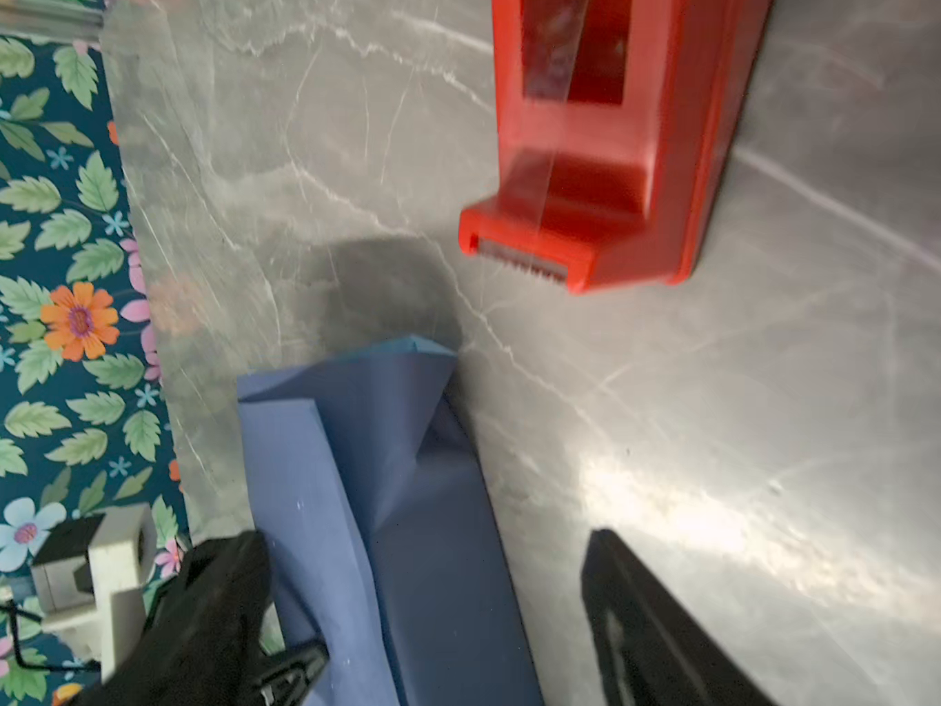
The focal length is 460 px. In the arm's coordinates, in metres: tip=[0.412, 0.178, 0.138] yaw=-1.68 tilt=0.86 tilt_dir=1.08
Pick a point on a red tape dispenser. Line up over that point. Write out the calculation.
Red tape dispenser: pixel (600, 154)
Spot straight below the gripper: (649, 388)
Offset right in the picture ≈ 0.002 m
Offset up in the picture ≈ 0.077 m
Picture right, in the arm's axes = (cos(yaw), sin(yaw)) = (cos(-1.68), sin(-1.68)) = (-0.109, -0.994)
Picture up, in the arm's axes = (-sin(yaw), cos(yaw)) = (0.994, -0.109)
Move = offset right × picture right + offset up × picture up = 0.002 × (-0.109, -0.994) + 0.077 × (0.994, -0.109) = (0.076, -0.010) m
New position = tip + move = (0.412, 0.178) + (0.076, -0.010) = (0.488, 0.168) m
Length of the move = √(0.076² + (-0.010)²) = 0.077 m
Lined up to begin with (within 0.02 m)? 0.077 ≥ 0.02, so no
